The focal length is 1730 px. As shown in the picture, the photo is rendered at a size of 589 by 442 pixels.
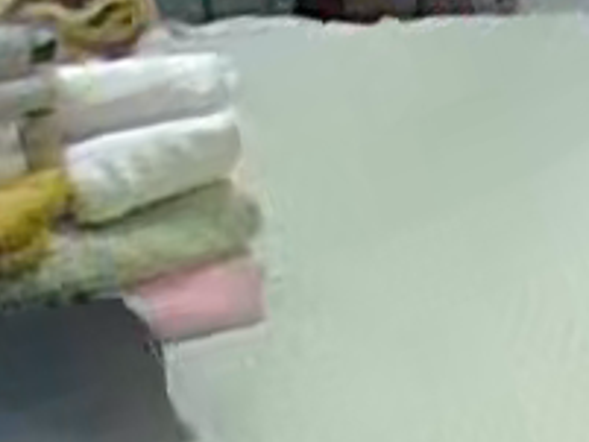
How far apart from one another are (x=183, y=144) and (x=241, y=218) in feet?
0.22

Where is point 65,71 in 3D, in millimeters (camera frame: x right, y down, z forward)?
(-134, -88, 1017)

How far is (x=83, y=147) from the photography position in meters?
1.00

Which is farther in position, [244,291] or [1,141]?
[244,291]

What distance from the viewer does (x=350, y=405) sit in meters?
1.03

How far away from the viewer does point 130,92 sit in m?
1.03

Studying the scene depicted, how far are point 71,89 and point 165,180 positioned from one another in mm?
79

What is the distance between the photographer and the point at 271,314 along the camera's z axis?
1132 millimetres

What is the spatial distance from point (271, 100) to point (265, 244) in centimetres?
9.2

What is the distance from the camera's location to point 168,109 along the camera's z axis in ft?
3.40

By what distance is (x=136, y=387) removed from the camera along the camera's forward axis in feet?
3.53

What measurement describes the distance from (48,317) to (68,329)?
0.064ft

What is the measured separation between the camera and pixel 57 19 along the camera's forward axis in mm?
1030

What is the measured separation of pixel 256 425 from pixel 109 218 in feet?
0.53

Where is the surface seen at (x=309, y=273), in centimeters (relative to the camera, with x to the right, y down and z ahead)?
(1.0, 3.5, 116.1)

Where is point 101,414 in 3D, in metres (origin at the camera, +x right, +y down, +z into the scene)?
(-0.117, 0.117, 1.056)

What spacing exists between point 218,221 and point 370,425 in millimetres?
165

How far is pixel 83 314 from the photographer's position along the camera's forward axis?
3.350ft

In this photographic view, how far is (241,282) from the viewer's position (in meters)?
1.10

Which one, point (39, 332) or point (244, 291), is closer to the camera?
point (39, 332)
